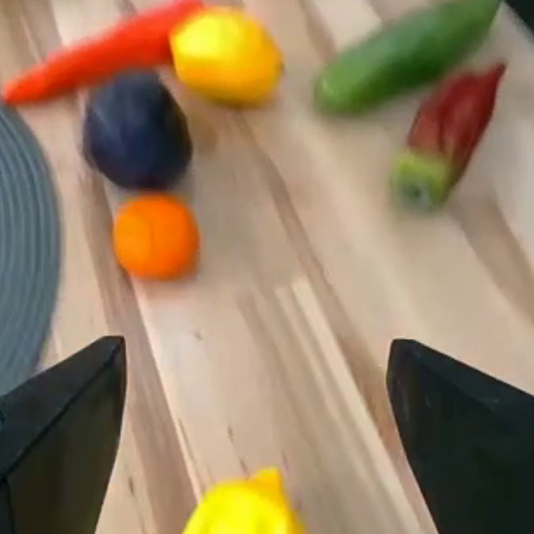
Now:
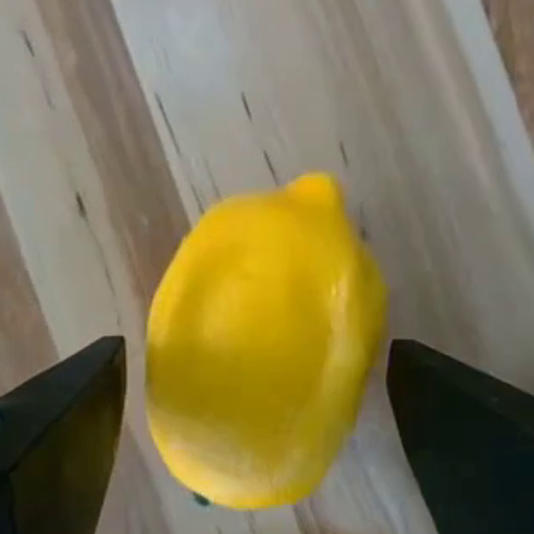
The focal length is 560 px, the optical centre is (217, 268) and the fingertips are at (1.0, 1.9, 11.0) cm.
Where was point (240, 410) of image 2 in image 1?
out of view
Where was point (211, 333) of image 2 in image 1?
out of view
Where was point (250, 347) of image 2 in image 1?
out of view
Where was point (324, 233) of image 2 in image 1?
[273, 500]
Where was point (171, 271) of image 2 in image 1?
[186, 530]
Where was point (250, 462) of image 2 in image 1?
out of view
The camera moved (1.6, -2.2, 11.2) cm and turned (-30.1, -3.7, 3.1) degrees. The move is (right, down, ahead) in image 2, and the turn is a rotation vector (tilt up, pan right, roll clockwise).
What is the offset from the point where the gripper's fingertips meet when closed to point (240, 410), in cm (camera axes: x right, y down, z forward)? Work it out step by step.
Match in image 1: out of view, so can't triangulate
Depth ≈ 10.4 cm
Right of the camera = (x - centre x) · depth / focal length = (240 - 217) · 10.4 / 560 = 0.4 cm
Down from the camera = (y - centre y) · depth / focal length = (410 - 268) · 10.4 / 560 = 2.6 cm
Offset = (right, down, depth) - fingertips = (0.4, 2.6, 10.4) - (1.0, 1.9, 11.0) = (-0.6, 0.7, -0.6) cm
Is that point where the fingertips would close? yes
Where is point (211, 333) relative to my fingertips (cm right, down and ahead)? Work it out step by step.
Match in image 1: out of view, so can't triangulate
Depth ≈ 10.4 cm
Right of the camera = (x - centre x) · depth / focal length = (211 - 217) · 10.4 / 560 = -0.1 cm
Down from the camera = (y - centre y) · depth / focal length = (333 - 268) · 10.4 / 560 = 1.2 cm
Offset = (right, down, depth) - fingertips = (-0.1, 1.2, 10.4) - (1.0, 1.9, 11.0) = (-1.1, -0.7, -0.6) cm
Is that point where the fingertips would close? yes
